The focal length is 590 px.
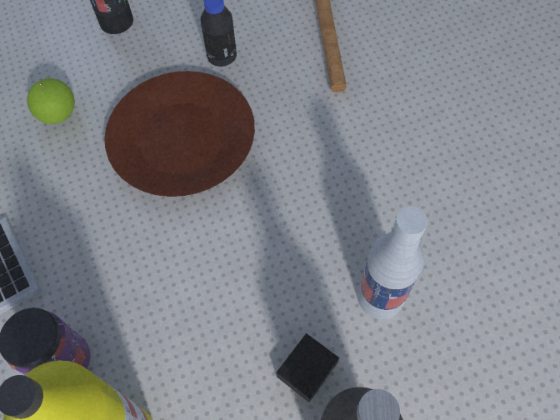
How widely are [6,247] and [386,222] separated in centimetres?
53.5

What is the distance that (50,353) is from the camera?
2.123 feet

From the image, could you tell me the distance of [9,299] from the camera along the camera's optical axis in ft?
2.571

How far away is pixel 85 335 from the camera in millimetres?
774

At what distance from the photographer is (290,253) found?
2.700ft

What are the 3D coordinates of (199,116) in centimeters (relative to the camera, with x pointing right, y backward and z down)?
(-12.7, -92.8, -14.7)

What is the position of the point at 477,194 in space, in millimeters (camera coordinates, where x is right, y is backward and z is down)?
(280, -860, -22)

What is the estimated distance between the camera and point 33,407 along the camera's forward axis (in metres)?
0.439

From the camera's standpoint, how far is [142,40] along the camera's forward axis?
1008mm

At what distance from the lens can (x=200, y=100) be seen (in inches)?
36.95

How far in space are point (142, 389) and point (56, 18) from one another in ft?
2.220

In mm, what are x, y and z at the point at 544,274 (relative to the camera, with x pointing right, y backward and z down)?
(350, -804, 85)

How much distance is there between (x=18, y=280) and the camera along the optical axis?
793 millimetres

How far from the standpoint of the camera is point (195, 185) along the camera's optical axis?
2.809ft

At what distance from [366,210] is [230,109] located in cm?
26.4

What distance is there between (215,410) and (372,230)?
1.053 ft

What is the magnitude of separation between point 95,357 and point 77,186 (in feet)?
0.866
